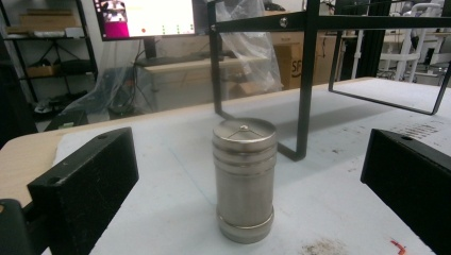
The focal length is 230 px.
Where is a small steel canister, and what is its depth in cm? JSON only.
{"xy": [244, 179], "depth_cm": 14.1}
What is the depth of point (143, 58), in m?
1.553
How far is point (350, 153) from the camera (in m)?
0.274
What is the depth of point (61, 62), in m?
2.539
